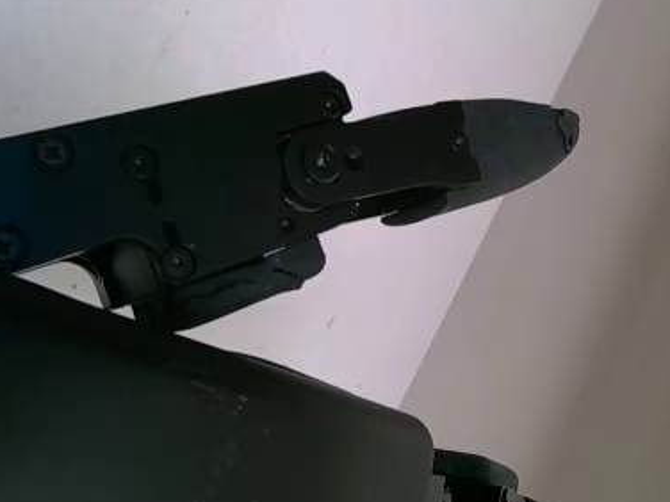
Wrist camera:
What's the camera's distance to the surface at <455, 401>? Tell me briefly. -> The camera is 698 mm from the surface at <455, 401>.
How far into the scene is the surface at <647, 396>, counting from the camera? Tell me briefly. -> That's 673 mm.
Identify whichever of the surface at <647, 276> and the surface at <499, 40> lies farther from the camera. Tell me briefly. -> It would be the surface at <647, 276>.
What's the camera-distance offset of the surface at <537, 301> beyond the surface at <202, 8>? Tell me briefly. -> Close to 412 mm.
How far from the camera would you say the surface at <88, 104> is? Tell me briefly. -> The depth is 277 mm.
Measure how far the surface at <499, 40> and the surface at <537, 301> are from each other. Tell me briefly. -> I'd say 273 mm.
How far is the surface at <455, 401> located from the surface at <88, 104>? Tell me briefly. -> It comes to 517 mm.
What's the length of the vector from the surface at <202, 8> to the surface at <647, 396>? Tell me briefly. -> My estimate is 574 mm.
